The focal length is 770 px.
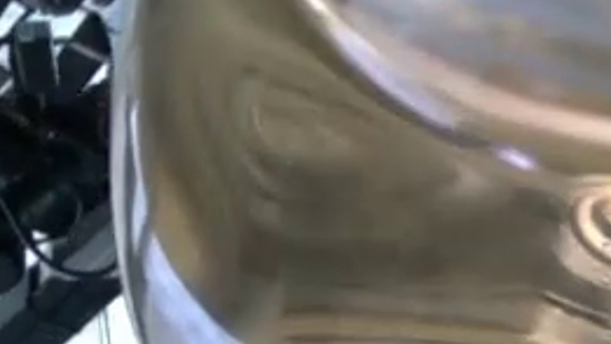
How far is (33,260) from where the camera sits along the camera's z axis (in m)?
0.696

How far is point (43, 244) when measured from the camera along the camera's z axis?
26.75 inches

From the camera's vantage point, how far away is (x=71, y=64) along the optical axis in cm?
63.7

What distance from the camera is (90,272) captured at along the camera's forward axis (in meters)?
0.693

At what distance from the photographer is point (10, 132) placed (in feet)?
2.110
